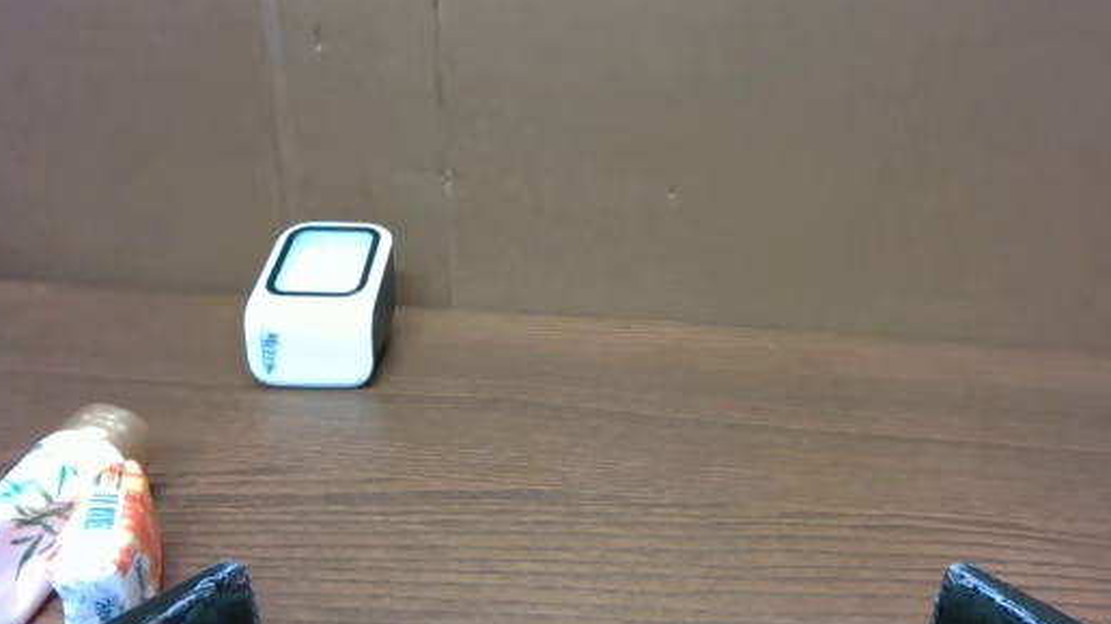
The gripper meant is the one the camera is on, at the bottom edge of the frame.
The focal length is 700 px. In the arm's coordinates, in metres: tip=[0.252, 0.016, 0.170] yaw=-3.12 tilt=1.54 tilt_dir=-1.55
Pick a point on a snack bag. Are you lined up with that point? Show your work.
Snack bag: at (106, 556)
Where the gripper would land if it went straight down: below the image
Offset right in the image ~ -0.193 m
Offset up in the image ~ 0.142 m
Image right, in the arm's axes = (cos(yaw), sin(yaw)) = (cos(-3.12), sin(-3.12)) = (-1.000, -0.022)
Image up, in the arm's axes = (-sin(yaw), cos(yaw)) = (0.022, -1.000)
Move = offset right * image right + offset up * image up = -0.193 * (-1.000, -0.022) + 0.142 * (0.022, -1.000) = (0.196, -0.138) m
Target = tip + move = (0.252, 0.016) + (0.196, -0.138) = (0.448, -0.122) m
Length of the move = sqrt(0.196**2 + (-0.138)**2) = 0.240 m
Lined up (within 0.02 m)? 0.240 >= 0.02, so no
